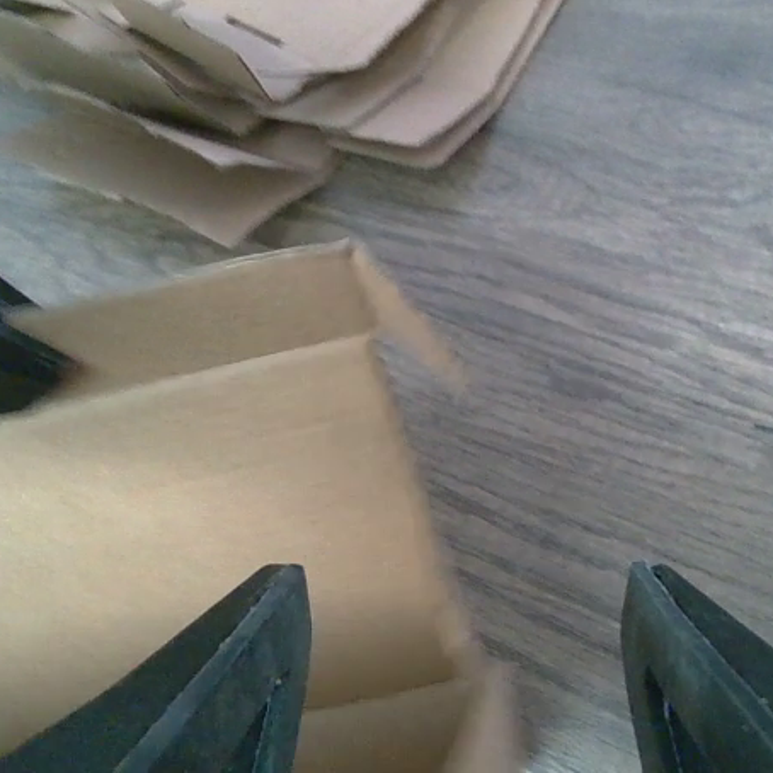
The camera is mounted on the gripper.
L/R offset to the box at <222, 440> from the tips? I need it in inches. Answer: Left: 2in
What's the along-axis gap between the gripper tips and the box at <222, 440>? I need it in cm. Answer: 5cm
